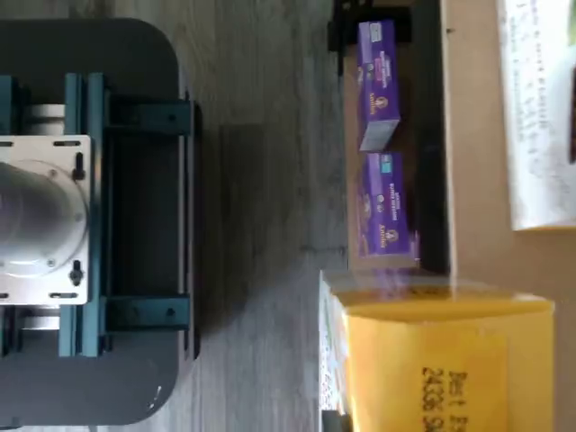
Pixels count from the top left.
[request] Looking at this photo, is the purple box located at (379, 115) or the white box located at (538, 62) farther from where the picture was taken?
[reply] purple box
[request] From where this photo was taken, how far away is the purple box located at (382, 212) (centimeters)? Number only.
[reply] 72.9
